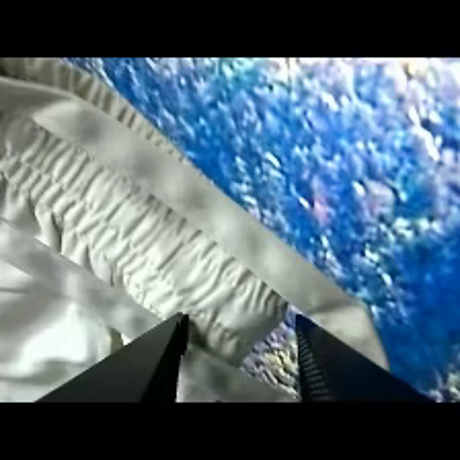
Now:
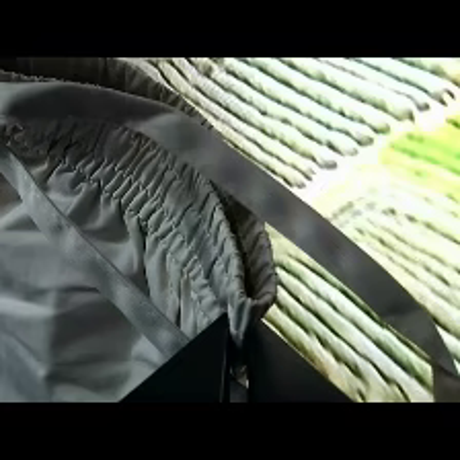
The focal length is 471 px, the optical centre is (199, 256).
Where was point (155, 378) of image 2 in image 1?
on the gripper
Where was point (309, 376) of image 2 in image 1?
on the gripper
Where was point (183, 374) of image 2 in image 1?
on the gripper
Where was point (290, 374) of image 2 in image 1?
on the gripper
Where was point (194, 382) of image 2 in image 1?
on the gripper
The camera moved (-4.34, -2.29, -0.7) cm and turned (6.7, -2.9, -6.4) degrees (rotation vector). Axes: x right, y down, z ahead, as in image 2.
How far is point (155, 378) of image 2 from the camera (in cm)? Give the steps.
In image 1: it moves with the camera, so can't triangulate
Depth by eye ≈ 11.3 cm
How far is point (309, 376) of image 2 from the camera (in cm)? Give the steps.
In image 1: it moves with the camera, so can't triangulate
Depth by eye ≈ 11.5 cm
